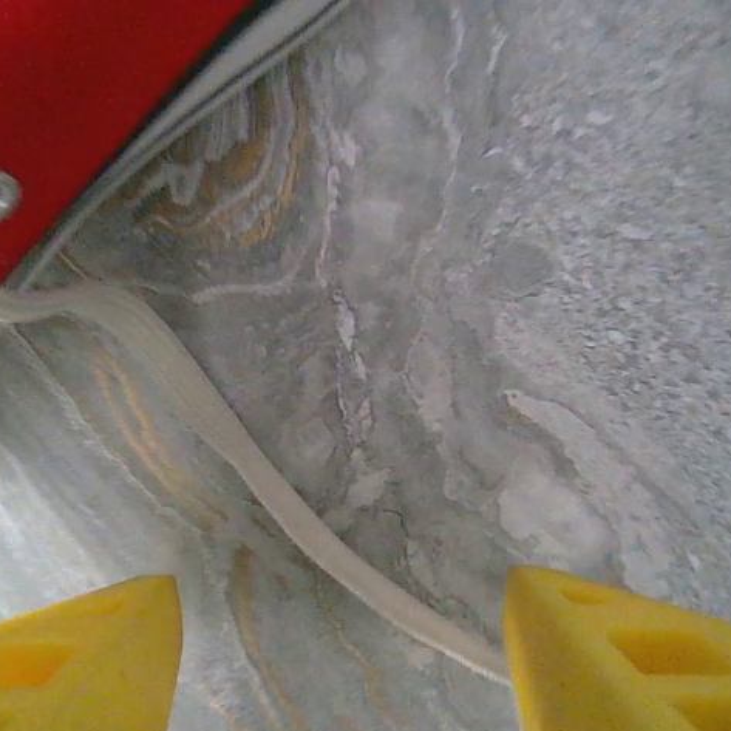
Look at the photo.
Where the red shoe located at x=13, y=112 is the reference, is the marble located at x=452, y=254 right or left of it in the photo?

right

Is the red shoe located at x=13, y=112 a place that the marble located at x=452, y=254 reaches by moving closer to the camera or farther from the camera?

closer

